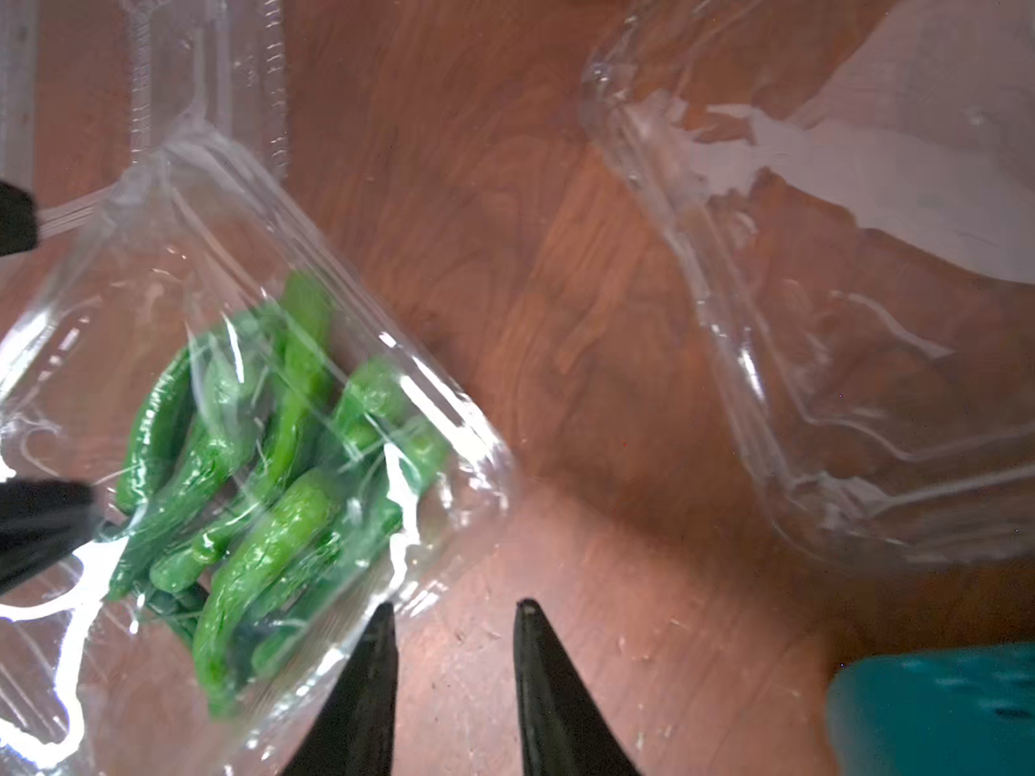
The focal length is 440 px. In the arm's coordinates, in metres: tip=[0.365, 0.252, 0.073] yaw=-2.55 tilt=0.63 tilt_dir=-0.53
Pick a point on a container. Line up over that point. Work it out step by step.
Container: pixel (859, 154)
Going straight down, the gripper lands at: (521, 561)
Error right in the image ≈ 0.101 m
Error up in the image ≈ 0.118 m
Image right, in the arm's axes = (cos(yaw), sin(yaw)) = (cos(-2.55), sin(-2.55)) = (-0.830, -0.558)
Image up, in the arm's axes = (-sin(yaw), cos(yaw)) = (0.558, -0.830)
Move = error right × image right + error up × image up = 0.101 × (-0.830, -0.558) + 0.118 × (0.558, -0.830) = (-0.018, -0.154) m
New position = tip + move = (0.365, 0.252) + (-0.018, -0.154) = (0.347, 0.098) m
Distance to move = √((-0.018)² + (-0.154)²) = 0.155 m
Lined up before moving (within 0.02 m)? 0.155 ≥ 0.02, so no
